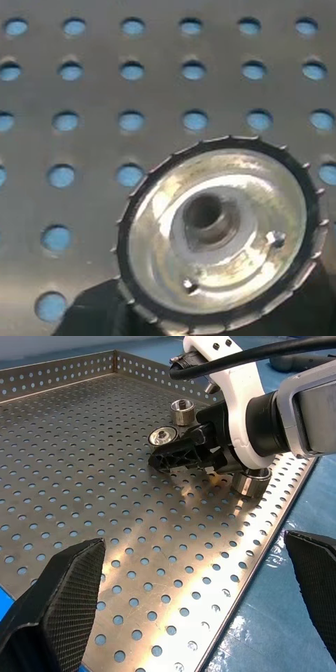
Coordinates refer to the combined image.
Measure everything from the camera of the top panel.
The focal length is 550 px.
Question: Depth estimate for the point at (68, 96), please. Report lengths in centimetres. No need to be exact. Tell me briefly.
Answer: It's 14cm away.

Question: For this image, determine the depth of the shiny silver roller @ (222, 244). Report lengths in centimetres. No need to be exact. Tell me briefly.
Answer: Somewhere near 9cm.

Question: How far off is the point at (261, 165) from the point at (141, 60), in centimetres? No need to be exact. Tell me briefly.
Answer: I get 7cm.

